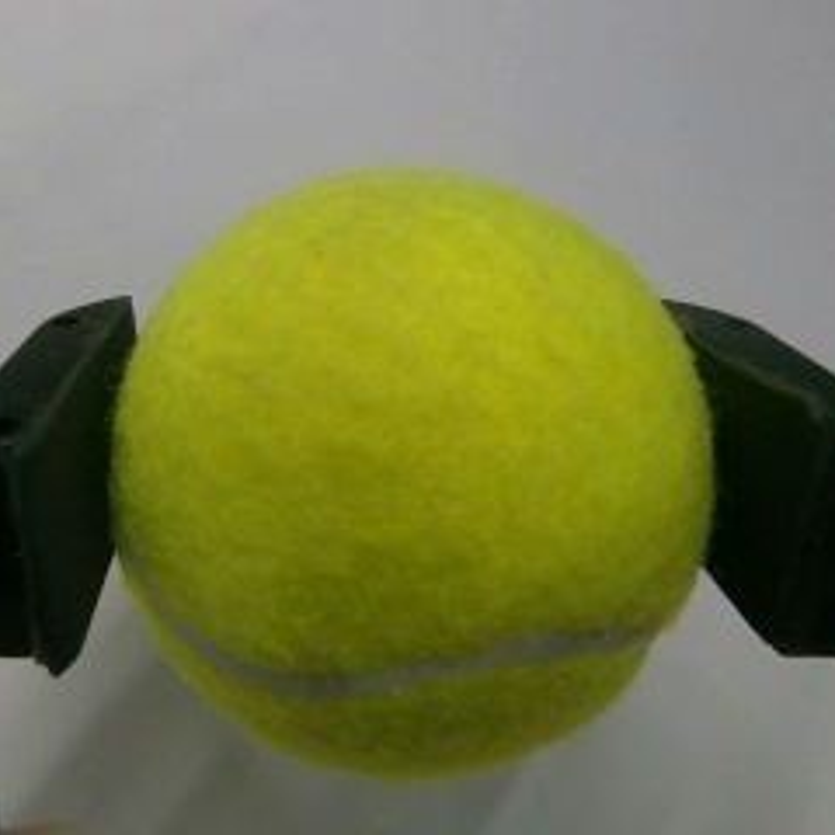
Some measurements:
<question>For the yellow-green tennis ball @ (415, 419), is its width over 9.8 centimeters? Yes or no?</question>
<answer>No</answer>
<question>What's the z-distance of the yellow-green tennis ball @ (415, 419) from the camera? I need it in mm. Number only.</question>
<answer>71</answer>
